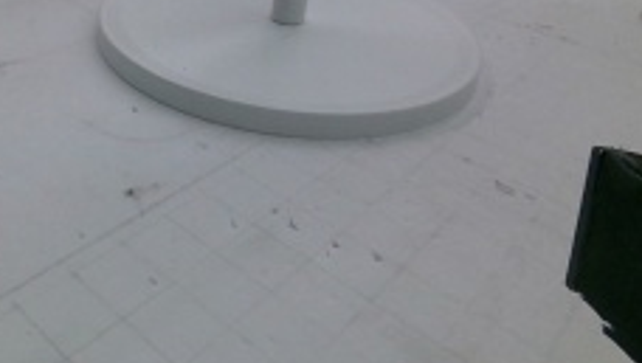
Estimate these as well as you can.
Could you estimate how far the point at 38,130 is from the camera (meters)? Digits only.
0.237
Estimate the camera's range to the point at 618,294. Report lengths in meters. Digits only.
0.097
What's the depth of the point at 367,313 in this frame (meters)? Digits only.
0.194
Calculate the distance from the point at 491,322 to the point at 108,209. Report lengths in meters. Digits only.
0.130
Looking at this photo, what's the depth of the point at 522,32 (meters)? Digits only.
0.419
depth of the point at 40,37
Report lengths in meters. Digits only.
0.305
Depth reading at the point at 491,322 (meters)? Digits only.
0.202
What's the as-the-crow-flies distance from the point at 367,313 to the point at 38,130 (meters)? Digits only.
0.150
